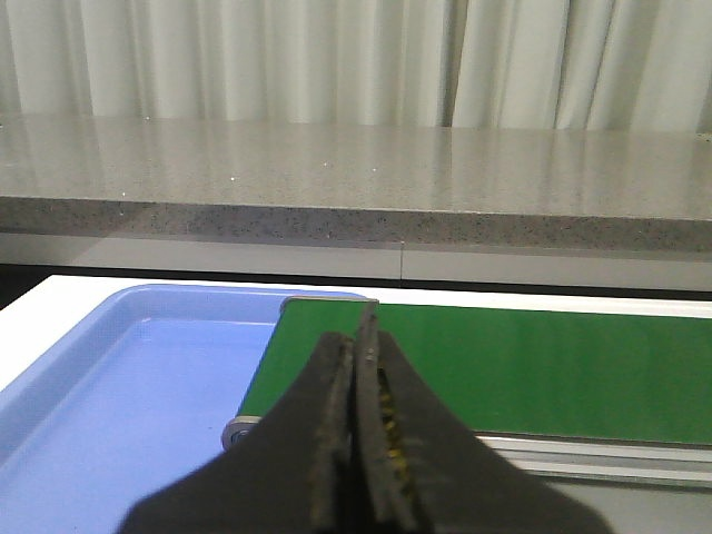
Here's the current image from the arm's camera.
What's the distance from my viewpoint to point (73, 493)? roughly 0.341 m
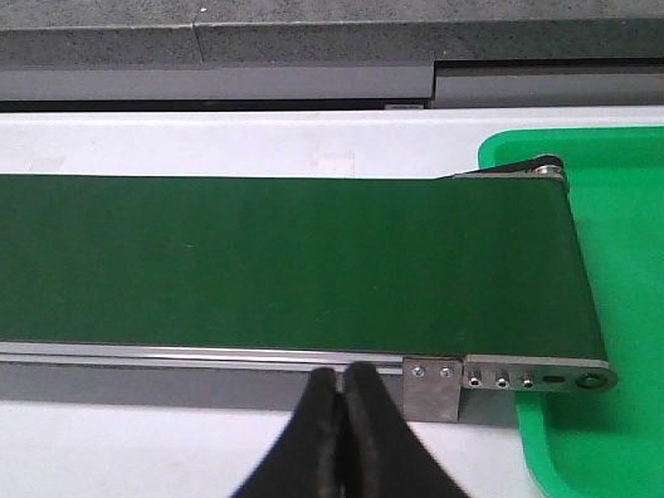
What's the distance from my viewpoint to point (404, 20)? roughly 0.537 m
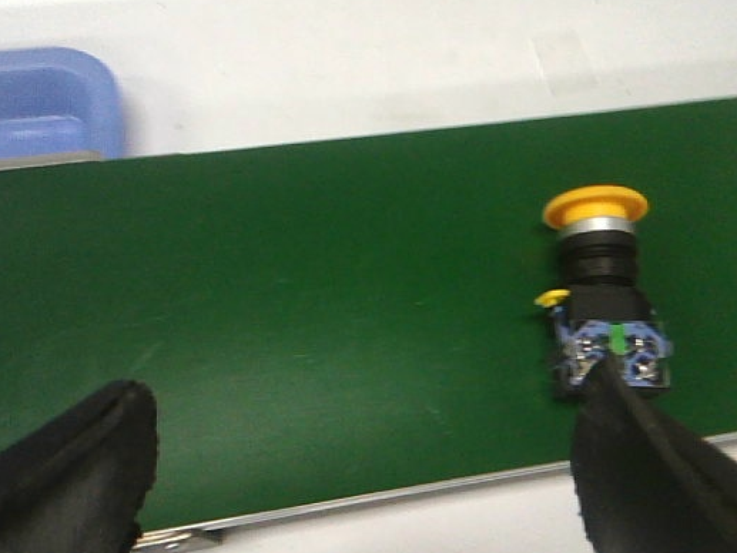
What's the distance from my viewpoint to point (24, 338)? roughly 0.264 m
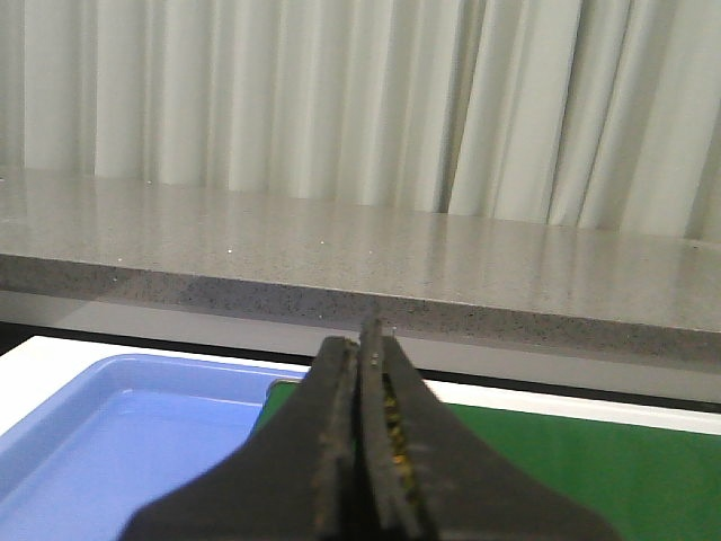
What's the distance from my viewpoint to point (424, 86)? roughly 1.183 m
